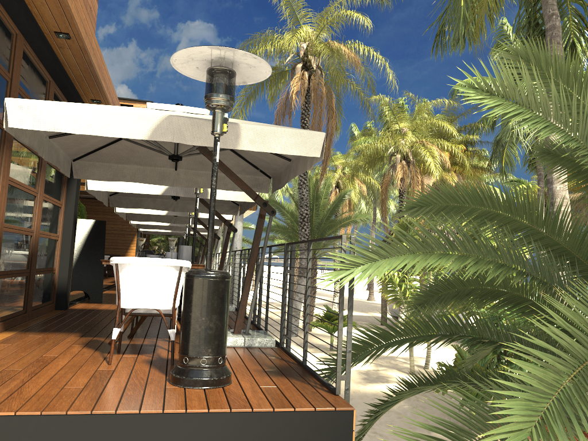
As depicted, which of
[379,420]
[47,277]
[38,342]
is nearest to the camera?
[38,342]

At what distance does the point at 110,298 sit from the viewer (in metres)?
9.48

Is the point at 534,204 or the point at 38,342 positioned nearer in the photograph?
the point at 534,204

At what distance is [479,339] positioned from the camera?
3.36 m

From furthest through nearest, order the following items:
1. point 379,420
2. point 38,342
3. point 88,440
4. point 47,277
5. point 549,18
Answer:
1. point 549,18
2. point 379,420
3. point 47,277
4. point 38,342
5. point 88,440

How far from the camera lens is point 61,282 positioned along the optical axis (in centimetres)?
711

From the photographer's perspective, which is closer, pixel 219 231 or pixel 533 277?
pixel 533 277

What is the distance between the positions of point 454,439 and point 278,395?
3.58 ft

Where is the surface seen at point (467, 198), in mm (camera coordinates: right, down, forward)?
(1451, -103, 4254)

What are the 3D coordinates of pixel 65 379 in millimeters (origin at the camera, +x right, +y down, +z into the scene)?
(-1443, 1062, 3210)

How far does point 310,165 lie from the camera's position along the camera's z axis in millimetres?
4604

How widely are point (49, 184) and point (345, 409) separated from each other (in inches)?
199

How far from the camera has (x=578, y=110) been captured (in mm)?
3633

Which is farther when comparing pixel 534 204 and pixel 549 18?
pixel 549 18

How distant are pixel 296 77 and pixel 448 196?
14712mm

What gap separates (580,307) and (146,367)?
9.31ft

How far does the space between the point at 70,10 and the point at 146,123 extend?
1.68m

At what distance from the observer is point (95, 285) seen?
851 cm

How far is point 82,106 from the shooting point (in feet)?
12.3

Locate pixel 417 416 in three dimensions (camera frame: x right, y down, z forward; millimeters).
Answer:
(2254, 3766, 9315)

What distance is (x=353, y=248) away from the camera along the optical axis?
324cm

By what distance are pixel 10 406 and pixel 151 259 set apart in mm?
1381

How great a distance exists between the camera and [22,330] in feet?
16.7
